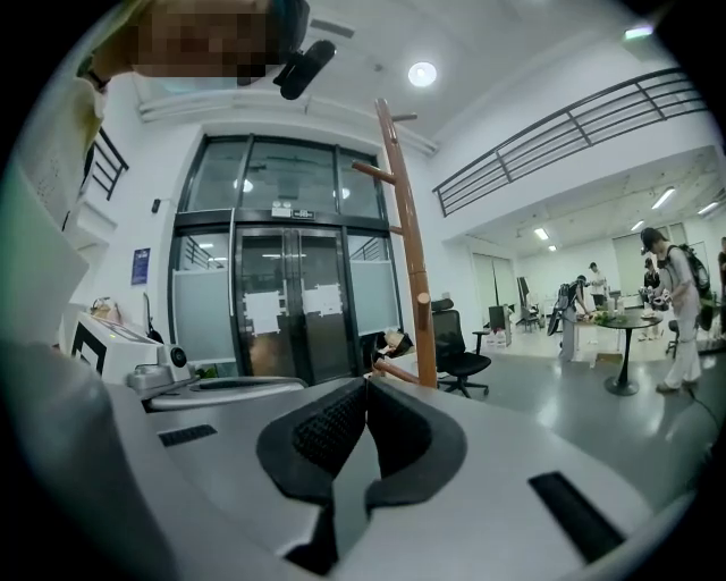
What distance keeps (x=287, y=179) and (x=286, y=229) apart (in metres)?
1.022

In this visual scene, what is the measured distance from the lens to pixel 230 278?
198.9cm

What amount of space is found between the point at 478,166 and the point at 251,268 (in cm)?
468.6

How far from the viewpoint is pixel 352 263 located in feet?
9.636

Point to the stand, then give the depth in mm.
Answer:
(411,250), 286 mm

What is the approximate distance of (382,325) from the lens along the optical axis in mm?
3058

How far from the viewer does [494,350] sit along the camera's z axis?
11.485 feet

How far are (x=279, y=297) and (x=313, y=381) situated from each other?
136.2 cm

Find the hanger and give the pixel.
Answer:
[398,370]

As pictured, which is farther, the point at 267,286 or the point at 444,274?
the point at 444,274

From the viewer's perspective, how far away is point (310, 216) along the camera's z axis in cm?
261.1

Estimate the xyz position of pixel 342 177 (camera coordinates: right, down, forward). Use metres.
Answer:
(-0.528, -2.335, 3.111)

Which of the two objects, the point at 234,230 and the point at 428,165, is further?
the point at 428,165

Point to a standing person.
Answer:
[682,308]

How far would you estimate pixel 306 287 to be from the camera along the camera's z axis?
252.6cm

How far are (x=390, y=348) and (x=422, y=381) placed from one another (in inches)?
90.61

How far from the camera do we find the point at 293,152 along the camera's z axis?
8.784 ft

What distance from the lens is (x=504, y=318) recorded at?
3.896 m

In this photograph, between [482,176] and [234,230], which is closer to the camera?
[234,230]

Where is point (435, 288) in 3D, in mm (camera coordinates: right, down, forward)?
(1375, -63, 3386)
